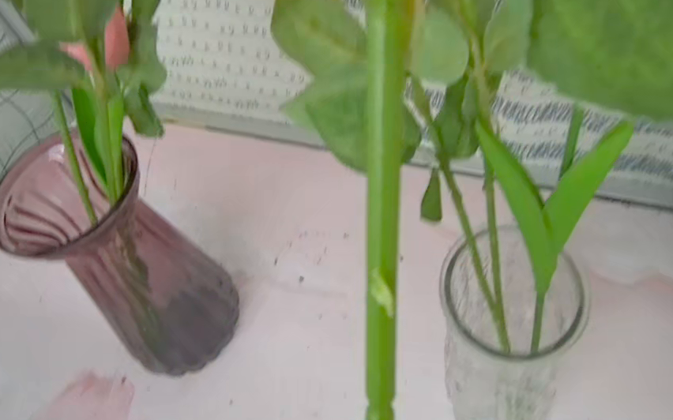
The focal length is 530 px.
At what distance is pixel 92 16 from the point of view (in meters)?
0.232

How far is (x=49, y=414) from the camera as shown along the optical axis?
51.3 centimetres

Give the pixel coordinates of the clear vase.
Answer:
(513, 343)

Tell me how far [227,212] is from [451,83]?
15.38 inches

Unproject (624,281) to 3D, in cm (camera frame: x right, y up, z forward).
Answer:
(26.2, -5.9, 46.8)

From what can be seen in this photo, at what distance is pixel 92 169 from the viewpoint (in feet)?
1.202

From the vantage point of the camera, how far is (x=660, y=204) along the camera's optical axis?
50.7 cm

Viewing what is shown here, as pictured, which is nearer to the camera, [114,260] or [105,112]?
[105,112]

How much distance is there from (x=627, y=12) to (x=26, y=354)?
0.612m

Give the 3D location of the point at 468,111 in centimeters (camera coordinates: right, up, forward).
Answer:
(6.8, 4.8, 26.5)

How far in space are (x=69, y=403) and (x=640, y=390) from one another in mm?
496

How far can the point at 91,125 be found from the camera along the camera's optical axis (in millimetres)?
331

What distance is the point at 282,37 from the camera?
0.836 ft

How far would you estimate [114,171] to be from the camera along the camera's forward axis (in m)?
0.342

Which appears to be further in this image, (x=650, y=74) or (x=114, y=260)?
(x=114, y=260)

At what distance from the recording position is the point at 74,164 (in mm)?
336

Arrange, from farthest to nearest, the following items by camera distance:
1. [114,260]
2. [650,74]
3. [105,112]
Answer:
1. [114,260]
2. [105,112]
3. [650,74]

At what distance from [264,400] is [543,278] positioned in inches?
11.55
